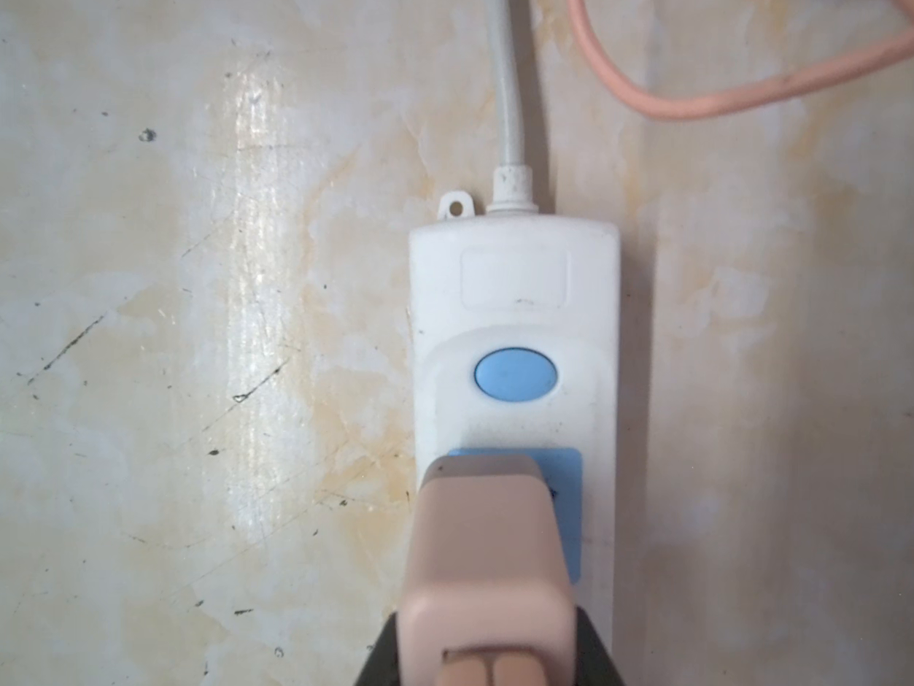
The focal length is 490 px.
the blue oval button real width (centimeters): 1.2
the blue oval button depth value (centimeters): 11.9
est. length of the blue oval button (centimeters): 2.0
